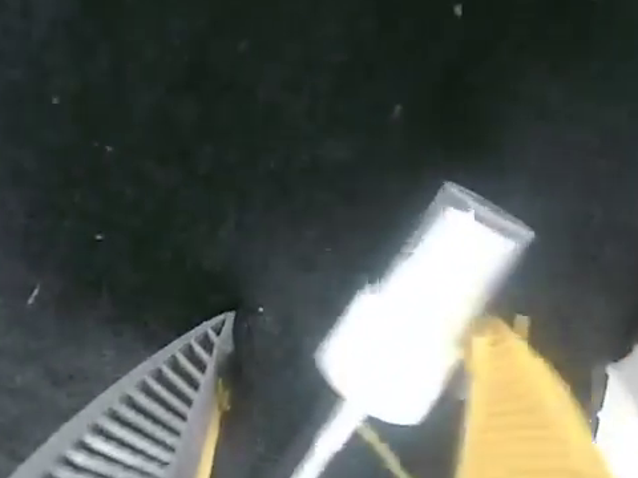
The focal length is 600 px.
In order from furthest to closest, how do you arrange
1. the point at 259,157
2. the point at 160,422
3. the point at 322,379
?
the point at 322,379 > the point at 259,157 > the point at 160,422

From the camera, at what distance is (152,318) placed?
0.132m

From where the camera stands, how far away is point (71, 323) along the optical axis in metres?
0.129

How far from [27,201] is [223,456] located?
0.079 meters

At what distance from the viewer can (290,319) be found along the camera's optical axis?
139 mm

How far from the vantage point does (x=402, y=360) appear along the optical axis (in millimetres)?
126

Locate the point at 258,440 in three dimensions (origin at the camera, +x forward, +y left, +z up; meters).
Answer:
(0.152, 0.015, -0.051)

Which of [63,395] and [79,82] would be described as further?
[63,395]

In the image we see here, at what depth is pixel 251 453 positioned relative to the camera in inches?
6.04

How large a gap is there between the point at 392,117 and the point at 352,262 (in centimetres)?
3.3

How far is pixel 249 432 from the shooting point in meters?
0.150

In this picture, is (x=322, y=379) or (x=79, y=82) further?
(x=322, y=379)

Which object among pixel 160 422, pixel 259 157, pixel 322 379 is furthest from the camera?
pixel 322 379

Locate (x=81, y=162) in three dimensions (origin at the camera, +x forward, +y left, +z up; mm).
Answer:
(115, 46, 15)

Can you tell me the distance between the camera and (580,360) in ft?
0.521

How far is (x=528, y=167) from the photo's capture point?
134 mm

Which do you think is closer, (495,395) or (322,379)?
(495,395)

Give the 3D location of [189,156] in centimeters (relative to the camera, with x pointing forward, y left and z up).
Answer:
(11.9, 2.6, 1.6)

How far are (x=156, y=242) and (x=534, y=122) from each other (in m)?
0.083

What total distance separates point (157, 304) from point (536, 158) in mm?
88

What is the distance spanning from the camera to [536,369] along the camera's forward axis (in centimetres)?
11.4

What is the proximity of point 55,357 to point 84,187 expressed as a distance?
4.1cm
